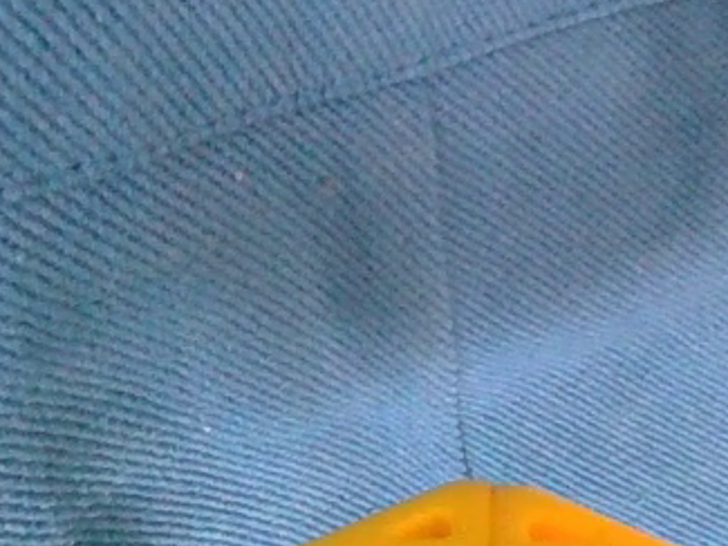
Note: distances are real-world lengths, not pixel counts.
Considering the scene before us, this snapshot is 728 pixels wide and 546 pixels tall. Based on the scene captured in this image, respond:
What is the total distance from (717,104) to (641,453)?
2.06 inches

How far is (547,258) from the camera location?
115 millimetres

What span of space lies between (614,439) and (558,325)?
21 mm

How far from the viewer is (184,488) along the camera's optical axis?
4.13 inches

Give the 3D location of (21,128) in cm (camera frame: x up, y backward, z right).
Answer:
(1.4, -8.6, -3.2)

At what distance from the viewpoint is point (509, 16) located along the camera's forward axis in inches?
4.13

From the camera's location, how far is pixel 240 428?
105 millimetres

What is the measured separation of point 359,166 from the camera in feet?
0.337

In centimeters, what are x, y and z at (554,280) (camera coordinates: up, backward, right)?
(-0.1, -11.6, 2.6)

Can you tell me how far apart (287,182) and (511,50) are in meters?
0.032

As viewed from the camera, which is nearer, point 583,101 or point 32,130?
point 32,130

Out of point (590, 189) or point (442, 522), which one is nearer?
point (442, 522)

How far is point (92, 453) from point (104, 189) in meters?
0.028

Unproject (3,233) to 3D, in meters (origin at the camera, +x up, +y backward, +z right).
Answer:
(0.004, -0.088, -0.034)

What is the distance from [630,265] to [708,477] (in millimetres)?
40

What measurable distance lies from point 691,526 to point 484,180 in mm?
68

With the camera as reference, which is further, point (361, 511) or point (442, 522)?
point (361, 511)

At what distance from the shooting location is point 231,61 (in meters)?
0.093

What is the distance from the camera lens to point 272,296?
0.337 feet

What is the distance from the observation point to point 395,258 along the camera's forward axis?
0.108 m

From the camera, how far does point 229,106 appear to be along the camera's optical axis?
94mm
